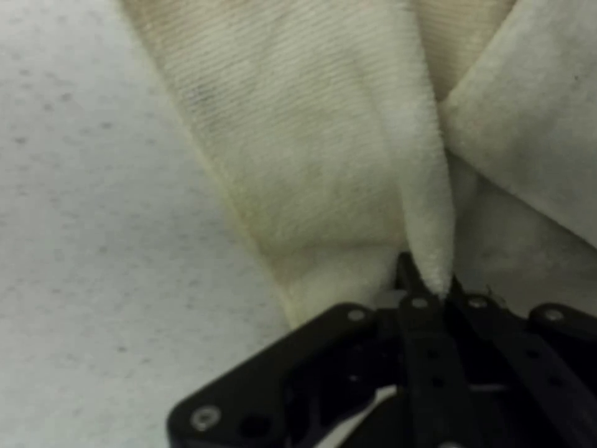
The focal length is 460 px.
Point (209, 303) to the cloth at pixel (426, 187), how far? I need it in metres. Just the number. 0.088
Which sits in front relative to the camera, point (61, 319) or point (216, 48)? point (216, 48)
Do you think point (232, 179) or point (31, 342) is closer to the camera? point (232, 179)
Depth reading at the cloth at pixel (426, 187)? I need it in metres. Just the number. 0.145
